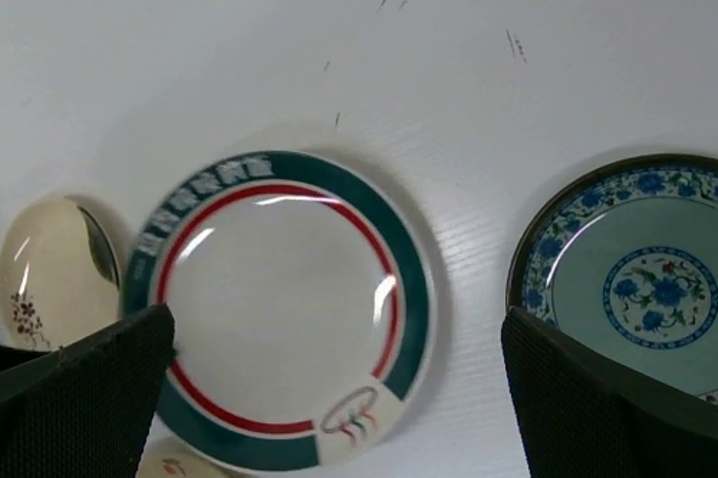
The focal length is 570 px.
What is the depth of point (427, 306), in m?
0.333
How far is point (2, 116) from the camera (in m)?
0.502
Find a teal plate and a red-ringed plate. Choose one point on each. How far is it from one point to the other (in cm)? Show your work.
Teal plate: pixel (661, 294), depth ≈ 28.9 cm
Red-ringed plate: pixel (274, 309), depth ≈ 39.0 cm
Difference in the image plane ≈ 21.4 cm
Depth difference = 39.0 − 28.9 = 10.1 cm
Straight-line distance = √(difference in the image plane² + depth difference²) = √(21.4² + 10.1²) = 23.7 cm
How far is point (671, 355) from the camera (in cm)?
28.8
